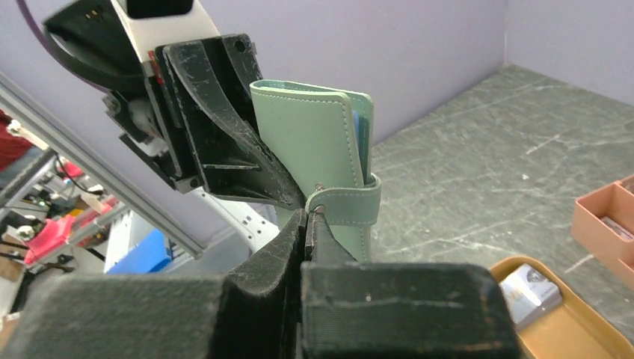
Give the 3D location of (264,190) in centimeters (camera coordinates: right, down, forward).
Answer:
(-3.7, 0.8, 20.4)

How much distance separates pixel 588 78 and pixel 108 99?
904mm

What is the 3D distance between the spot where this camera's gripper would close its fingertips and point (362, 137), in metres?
0.045

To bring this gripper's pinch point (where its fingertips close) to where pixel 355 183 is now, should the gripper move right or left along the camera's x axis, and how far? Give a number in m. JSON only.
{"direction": "right", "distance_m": 0.021}

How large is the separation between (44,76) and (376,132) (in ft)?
2.336

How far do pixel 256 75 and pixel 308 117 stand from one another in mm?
83

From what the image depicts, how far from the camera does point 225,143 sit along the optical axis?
0.214m

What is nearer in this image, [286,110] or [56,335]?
[56,335]

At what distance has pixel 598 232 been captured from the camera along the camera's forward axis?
1.527 feet

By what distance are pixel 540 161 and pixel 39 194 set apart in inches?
47.16

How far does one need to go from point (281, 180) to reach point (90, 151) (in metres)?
0.635

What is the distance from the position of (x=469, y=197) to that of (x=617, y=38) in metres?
0.411

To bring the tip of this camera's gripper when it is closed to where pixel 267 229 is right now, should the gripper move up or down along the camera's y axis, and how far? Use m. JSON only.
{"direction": "down", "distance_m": 0.072}

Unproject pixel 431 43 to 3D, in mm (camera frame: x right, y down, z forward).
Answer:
(269, -333, 802)

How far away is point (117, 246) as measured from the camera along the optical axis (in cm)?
104.9

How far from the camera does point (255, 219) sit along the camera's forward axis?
0.568 metres

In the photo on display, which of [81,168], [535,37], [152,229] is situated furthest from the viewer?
[152,229]

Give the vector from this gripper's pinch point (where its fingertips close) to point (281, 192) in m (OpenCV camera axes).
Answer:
(-0.018, -0.010, 0.041)

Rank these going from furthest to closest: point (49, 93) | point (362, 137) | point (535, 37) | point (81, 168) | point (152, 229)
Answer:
point (152, 229) → point (535, 37) → point (81, 168) → point (49, 93) → point (362, 137)

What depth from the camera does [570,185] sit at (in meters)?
0.593

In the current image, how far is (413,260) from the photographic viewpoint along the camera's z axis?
2.020 ft

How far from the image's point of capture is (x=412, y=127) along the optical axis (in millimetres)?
879

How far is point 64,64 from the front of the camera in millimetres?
228

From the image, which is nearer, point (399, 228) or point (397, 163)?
point (399, 228)

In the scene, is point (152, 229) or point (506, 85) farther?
point (152, 229)

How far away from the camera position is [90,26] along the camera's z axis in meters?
0.223

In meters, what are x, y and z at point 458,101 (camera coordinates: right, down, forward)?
(0.368, -0.208, 0.876)
